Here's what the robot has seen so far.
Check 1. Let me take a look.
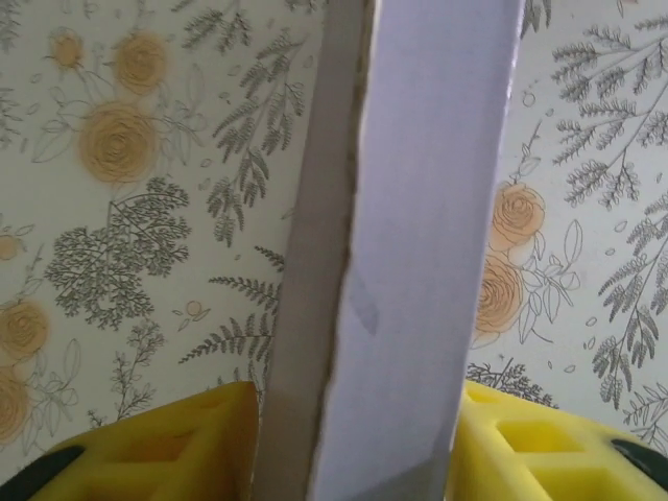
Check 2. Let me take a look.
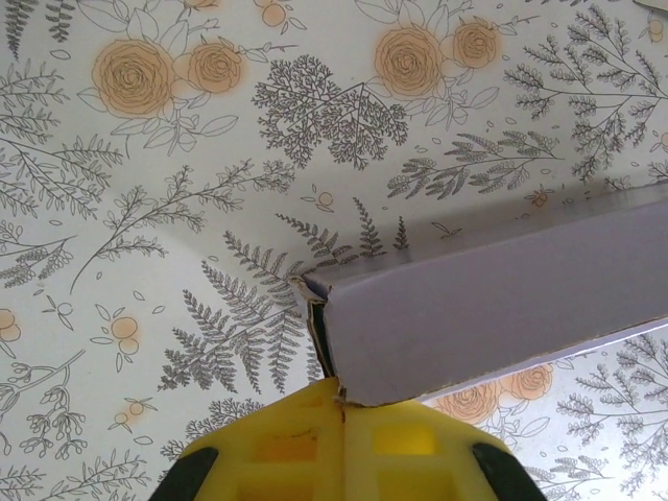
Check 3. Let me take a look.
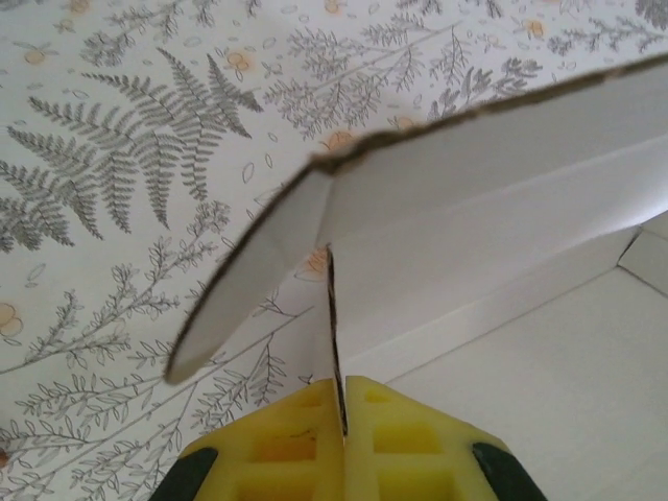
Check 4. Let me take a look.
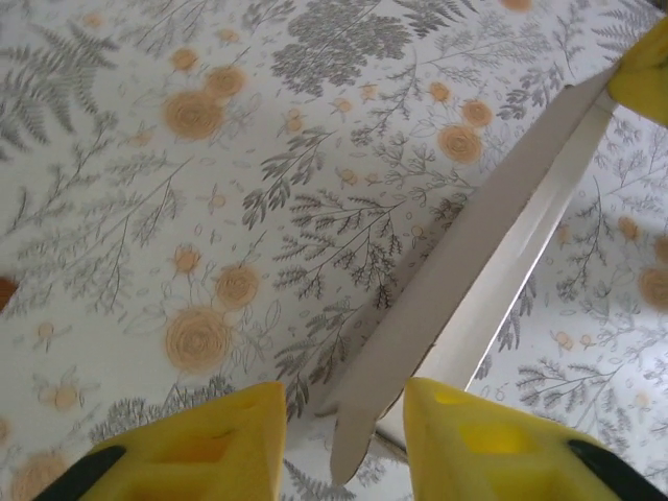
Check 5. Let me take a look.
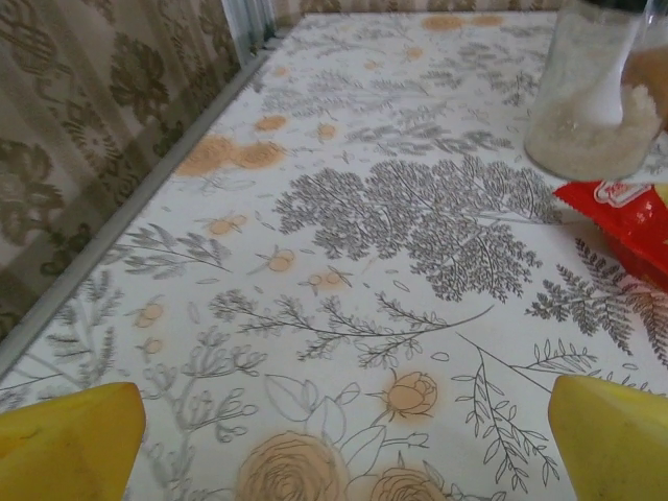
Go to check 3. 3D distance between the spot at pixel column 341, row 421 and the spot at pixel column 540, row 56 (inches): 12.4
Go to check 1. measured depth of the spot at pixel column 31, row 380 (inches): 8.1
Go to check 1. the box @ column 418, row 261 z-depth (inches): 2.6
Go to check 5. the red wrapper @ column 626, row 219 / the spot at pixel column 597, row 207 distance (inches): 0.5
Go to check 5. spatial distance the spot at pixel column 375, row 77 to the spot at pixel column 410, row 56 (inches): 1.8
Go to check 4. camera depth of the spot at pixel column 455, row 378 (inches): 5.3
